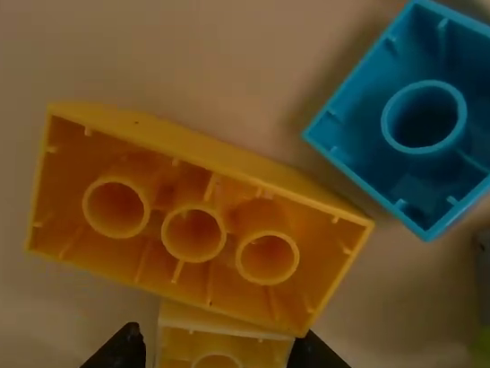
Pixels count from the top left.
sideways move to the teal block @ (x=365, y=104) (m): right: 0.03
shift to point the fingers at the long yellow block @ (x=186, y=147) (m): left: 0.01, then up: 0.05
